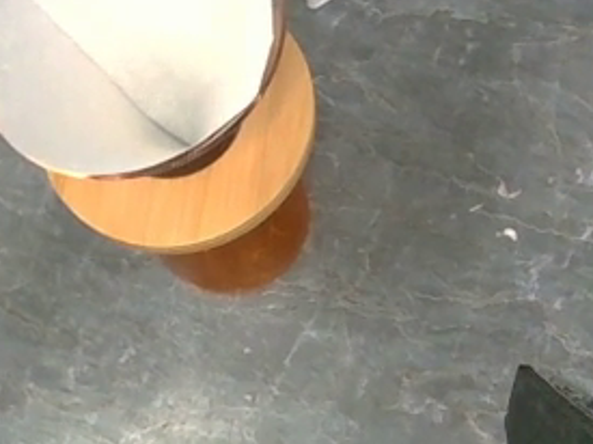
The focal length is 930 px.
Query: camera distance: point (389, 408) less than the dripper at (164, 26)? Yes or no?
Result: No.
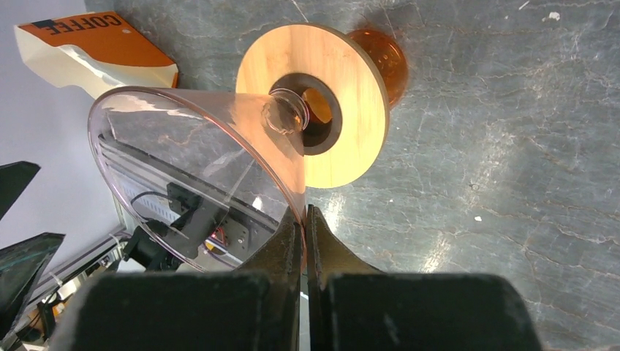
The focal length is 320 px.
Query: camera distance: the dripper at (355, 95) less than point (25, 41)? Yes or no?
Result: Yes.
